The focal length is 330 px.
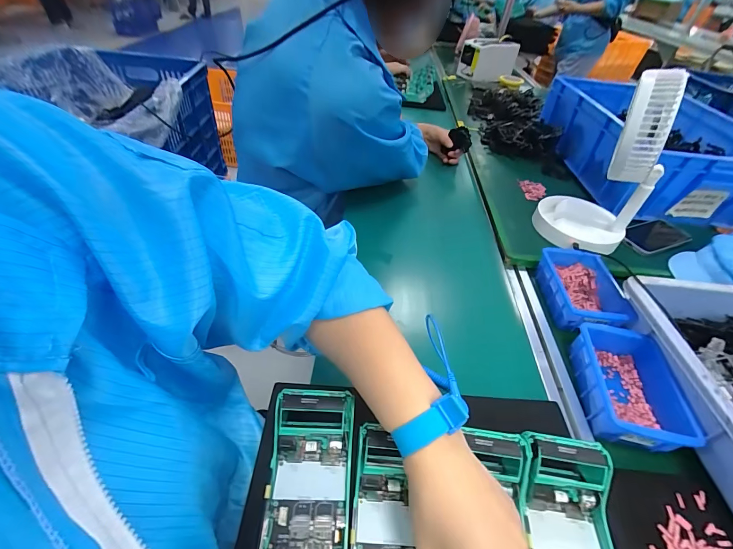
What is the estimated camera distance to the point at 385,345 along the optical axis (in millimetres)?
284

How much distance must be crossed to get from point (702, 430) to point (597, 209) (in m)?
0.425

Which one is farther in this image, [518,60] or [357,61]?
[518,60]

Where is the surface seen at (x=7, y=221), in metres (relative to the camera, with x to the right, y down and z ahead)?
(-0.146, -0.021, 0.135)

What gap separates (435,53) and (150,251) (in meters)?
2.024

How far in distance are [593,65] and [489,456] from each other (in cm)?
224.5

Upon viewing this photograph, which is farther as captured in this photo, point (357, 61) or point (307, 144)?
point (307, 144)

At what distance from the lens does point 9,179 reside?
0.143 metres

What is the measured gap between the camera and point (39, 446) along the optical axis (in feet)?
0.464

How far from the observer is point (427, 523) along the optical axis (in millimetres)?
234

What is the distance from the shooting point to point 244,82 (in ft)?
1.738

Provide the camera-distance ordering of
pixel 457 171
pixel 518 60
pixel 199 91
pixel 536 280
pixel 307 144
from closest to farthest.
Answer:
1. pixel 307 144
2. pixel 536 280
3. pixel 457 171
4. pixel 199 91
5. pixel 518 60

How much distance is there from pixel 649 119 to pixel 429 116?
77.6 cm

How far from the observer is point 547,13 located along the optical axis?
5.546 feet

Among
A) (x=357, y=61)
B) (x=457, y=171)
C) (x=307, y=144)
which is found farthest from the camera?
(x=457, y=171)

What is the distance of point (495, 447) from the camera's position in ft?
0.998

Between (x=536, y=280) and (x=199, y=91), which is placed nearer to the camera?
(x=536, y=280)

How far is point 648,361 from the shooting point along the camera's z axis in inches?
17.57

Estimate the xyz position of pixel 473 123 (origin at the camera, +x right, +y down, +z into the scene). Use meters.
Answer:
(0.331, -0.469, 1.033)

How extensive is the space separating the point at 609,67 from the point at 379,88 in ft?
6.837

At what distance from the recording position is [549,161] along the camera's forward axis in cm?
85.7

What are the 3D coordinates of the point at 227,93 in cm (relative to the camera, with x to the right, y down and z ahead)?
(-87.3, -113.7, 209.3)

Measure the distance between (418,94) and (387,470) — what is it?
1.115m
